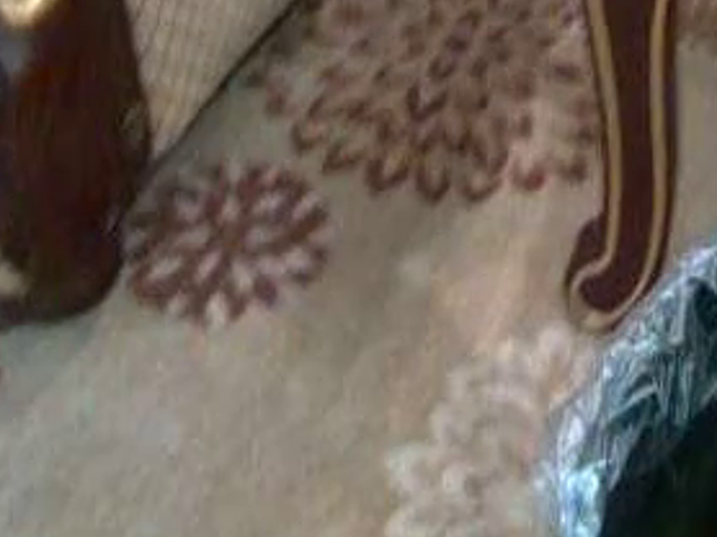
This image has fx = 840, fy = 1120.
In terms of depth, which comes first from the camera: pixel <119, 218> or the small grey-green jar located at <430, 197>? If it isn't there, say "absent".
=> absent
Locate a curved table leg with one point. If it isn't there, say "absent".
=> <615, 86>
